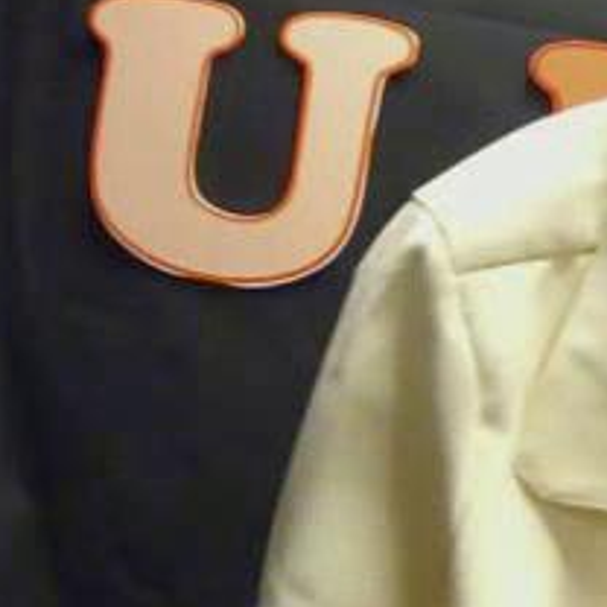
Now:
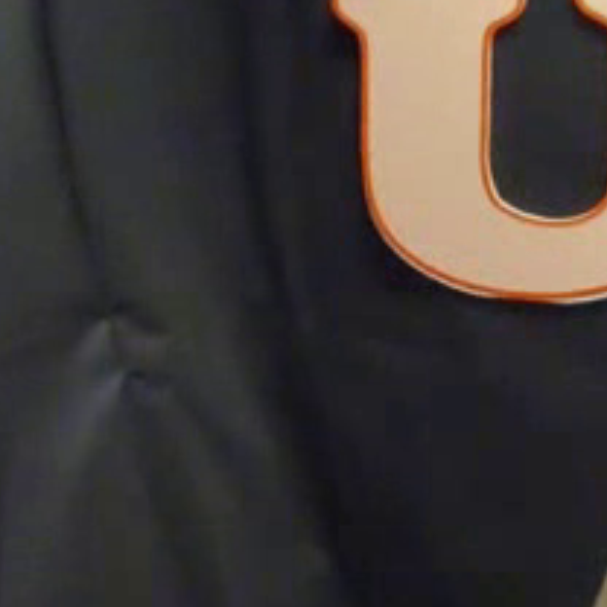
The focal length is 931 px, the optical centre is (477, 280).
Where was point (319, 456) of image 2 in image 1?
[23, 403]
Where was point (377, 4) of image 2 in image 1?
[125, 23]
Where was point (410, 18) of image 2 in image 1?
[148, 38]
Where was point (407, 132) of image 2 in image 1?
[131, 131]
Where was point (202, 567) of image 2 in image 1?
out of view
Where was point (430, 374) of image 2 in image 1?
[120, 337]
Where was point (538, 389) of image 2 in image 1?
[206, 356]
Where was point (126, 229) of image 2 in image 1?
out of view
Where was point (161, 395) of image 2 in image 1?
out of view
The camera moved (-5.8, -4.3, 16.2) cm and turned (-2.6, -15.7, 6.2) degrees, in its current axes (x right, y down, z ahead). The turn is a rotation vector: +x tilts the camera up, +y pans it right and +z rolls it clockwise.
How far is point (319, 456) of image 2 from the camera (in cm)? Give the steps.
In image 1: (23, 403)
Lens distortion: too large to triangulate
Depth ≈ 83.9 cm
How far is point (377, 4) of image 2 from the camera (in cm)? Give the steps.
In image 1: (125, 23)
Lens distortion: too large to triangulate
Depth ≈ 70.2 cm
